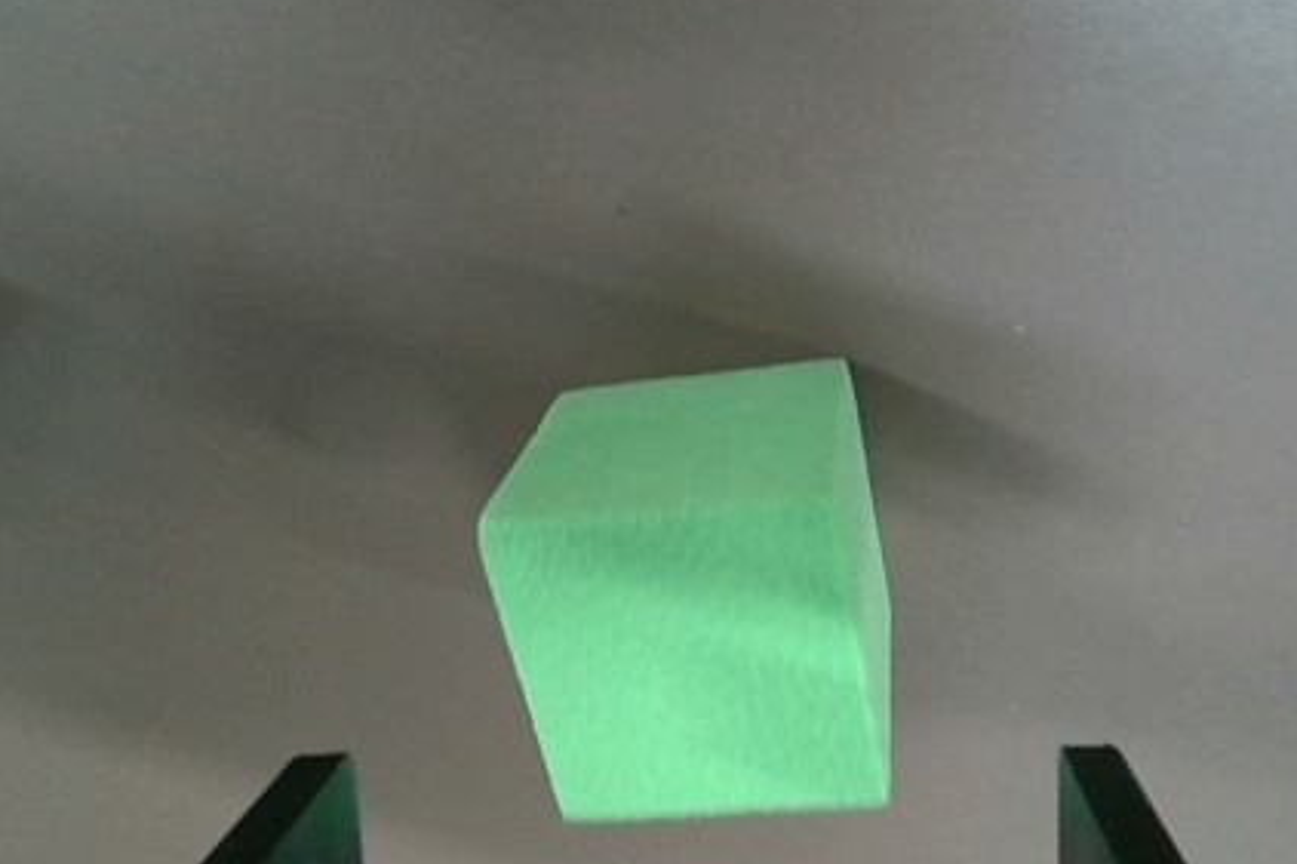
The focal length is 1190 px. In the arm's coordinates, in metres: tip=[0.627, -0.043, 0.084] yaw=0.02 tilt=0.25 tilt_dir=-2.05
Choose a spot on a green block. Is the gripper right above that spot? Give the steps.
Green block: at (677, 533)
Where the gripper would land: (744, 639)
Gap right in the picture ≈ -0.011 m
Gap up in the picture ≈ 0.018 m
Picture right, in the arm's axes = (cos(yaw), sin(yaw)) = (cos(0.02), sin(0.02)) = (1.000, 0.020)
Picture up, in the arm's axes = (-sin(yaw), cos(yaw)) = (-0.020, 1.000)
Move = gap right * picture right + gap up * picture up = -0.011 * (1.000, 0.020) + 0.018 * (-0.020, 1.000) = (-0.011, 0.018) m
Target = tip + move = (0.627, -0.043) + (-0.011, 0.018) = (0.616, -0.025) m
Length of the move = sqrt((-0.011)^2 + 0.018^2) = 0.021 m
Lined up (within 0.02 m)? 0.021 >= 0.02, so no
